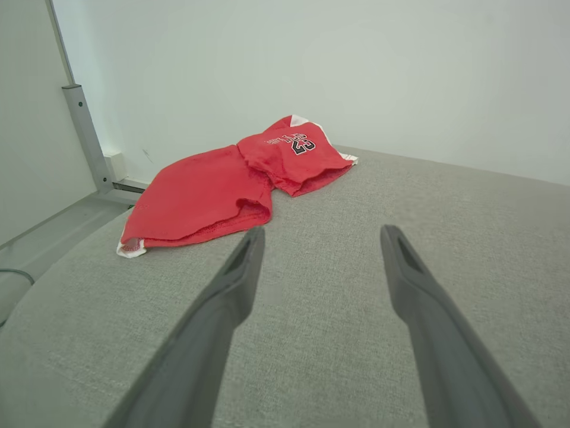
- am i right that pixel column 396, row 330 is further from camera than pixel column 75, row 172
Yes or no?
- no
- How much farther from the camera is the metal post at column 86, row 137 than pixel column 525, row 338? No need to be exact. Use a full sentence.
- Relative to pixel column 525, row 338, the metal post at column 86, row 137 is further back by 678 millimetres.
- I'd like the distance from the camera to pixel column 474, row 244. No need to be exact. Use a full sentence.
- In this image, the depth of pixel column 474, row 244 is roughly 267 millimetres.
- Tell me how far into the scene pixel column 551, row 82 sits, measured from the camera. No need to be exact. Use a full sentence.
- The camera sees pixel column 551, row 82 at a depth of 499 millimetres.
